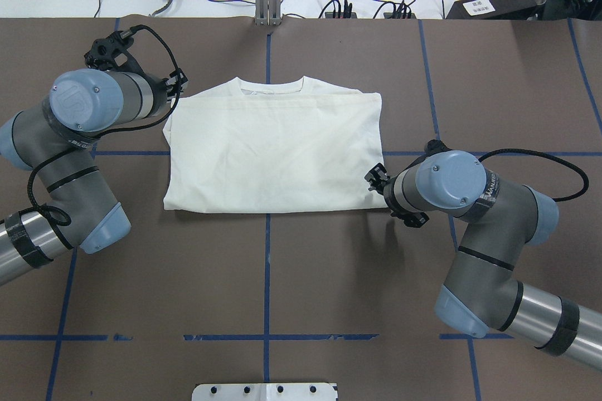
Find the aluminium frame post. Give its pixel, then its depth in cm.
(267, 12), 99.3 cm
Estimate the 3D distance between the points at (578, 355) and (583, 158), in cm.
60.1
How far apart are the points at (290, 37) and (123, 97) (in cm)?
62.7
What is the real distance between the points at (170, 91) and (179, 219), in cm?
28.2
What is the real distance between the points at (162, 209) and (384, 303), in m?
0.509
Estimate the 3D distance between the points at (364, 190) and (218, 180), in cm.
32.2
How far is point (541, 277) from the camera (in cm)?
80.6
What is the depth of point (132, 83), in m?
0.564
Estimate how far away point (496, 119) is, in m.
0.939
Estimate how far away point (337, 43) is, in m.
1.022
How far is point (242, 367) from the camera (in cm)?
73.9
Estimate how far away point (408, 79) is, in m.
0.982
